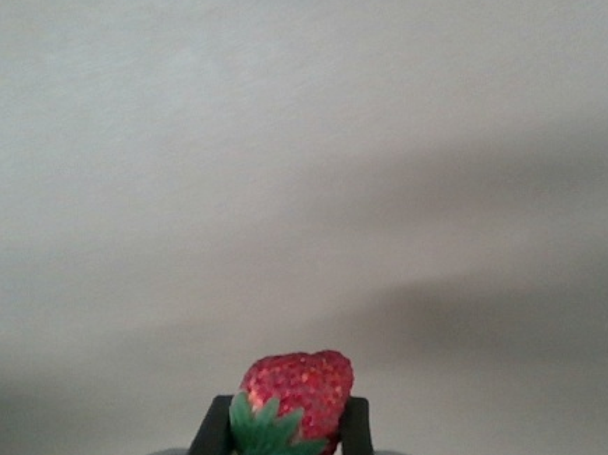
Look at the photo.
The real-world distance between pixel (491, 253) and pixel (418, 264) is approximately 33mm.
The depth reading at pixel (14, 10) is 250mm.
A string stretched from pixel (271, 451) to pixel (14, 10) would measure 230mm.
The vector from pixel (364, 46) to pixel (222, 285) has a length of 129mm.
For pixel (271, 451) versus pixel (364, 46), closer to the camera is pixel (271, 451).
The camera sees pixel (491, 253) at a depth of 245mm.
